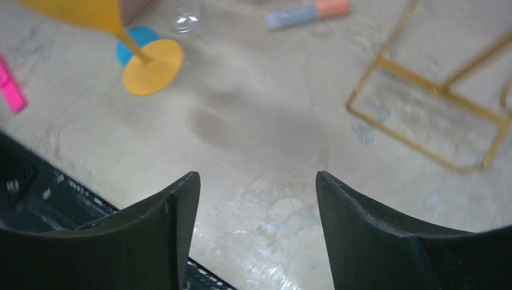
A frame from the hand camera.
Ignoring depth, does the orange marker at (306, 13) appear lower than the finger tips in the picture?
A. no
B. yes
A. no

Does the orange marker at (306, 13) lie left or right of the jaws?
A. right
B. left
A. right

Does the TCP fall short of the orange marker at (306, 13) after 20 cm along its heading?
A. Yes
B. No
A. Yes

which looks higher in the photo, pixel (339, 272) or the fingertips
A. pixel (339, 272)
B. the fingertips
B. the fingertips

